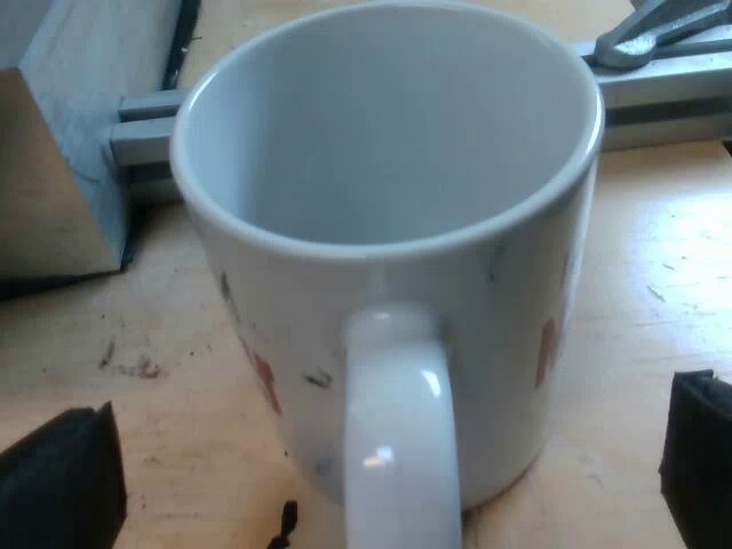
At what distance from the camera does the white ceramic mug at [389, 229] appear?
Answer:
It's about 19.9cm away.
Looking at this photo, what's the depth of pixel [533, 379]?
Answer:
Around 15.7cm.
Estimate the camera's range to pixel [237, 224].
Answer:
Estimated at 12.5cm.
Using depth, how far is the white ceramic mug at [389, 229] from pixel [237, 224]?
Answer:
Around 8.0cm.
